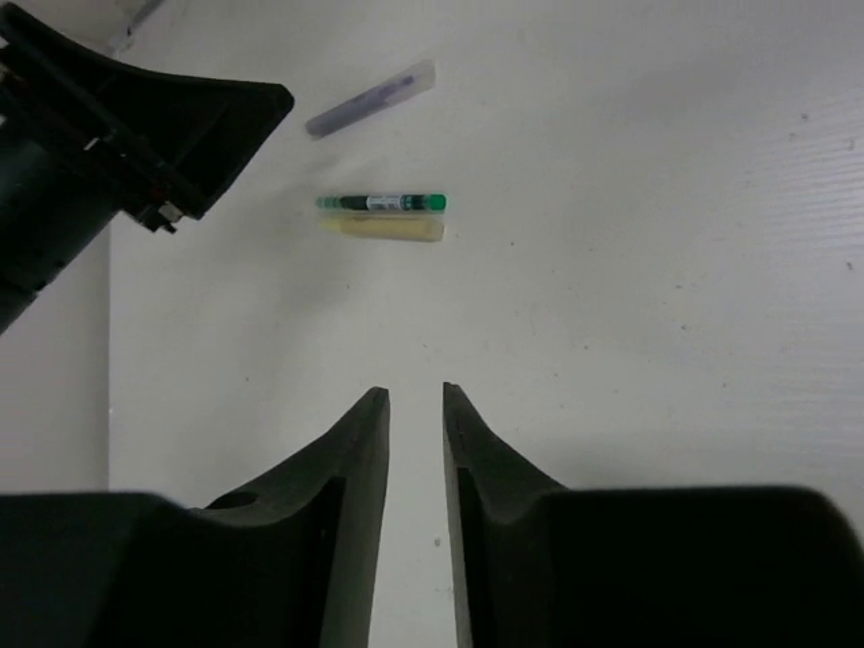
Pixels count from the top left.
How far into the scene is the pale yellow marker, counting from the camera? Answer in cm. Number only.
31.2
Fingertips: closer than 30 cm to the green pen?
Yes
Is the closest approach of the TCP's axis to the pale yellow marker within 5 cm?
No
